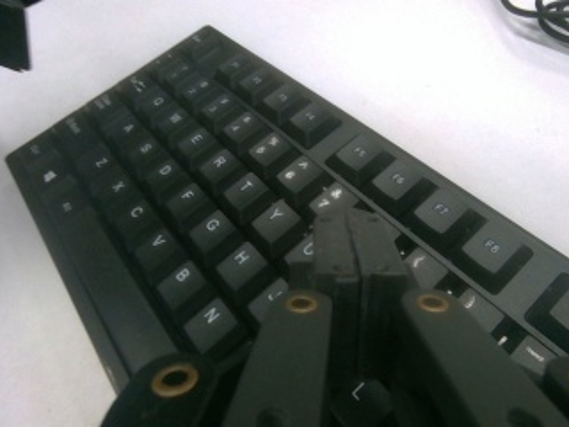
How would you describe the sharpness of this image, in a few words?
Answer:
Somewhat soft and grainy
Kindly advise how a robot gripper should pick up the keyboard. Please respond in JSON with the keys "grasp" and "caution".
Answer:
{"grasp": "Grip the keyboard by an outer edge of its frame and lift slowly while keeping it level.", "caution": "Avoid pressing or prying the keys, and check for any attached cable before lifting."}
At what distance from the camera does the surface at column 516, row 212 appear, in cm? No need to be exact. Return JSON.
Answer:
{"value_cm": 14}
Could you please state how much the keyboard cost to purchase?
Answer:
The purchase price of the keyboard cannot be determined from this photograph.
